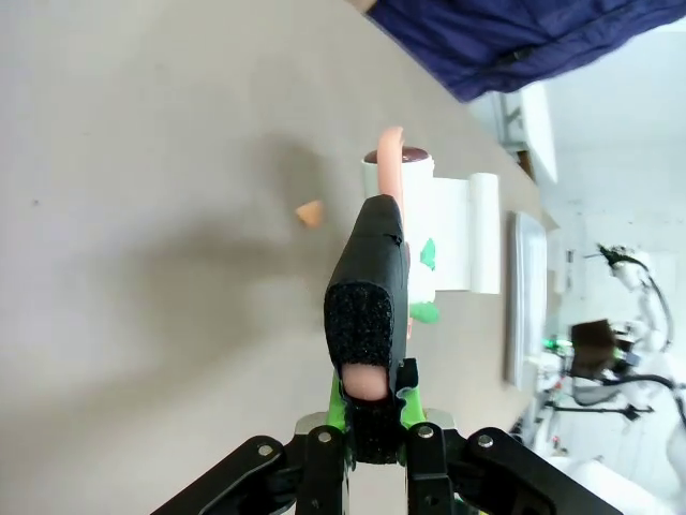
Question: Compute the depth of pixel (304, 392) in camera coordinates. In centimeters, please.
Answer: Approximately 26.4 centimeters.

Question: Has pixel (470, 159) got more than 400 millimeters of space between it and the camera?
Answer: Yes

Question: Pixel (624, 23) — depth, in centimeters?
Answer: Approximately 38.8 centimeters.

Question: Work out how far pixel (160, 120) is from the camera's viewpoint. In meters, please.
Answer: I'd say 0.179 meters.

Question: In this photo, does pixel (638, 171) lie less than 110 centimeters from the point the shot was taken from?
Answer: No

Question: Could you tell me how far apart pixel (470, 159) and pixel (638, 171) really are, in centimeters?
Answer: They're about 328.3 centimeters apart.

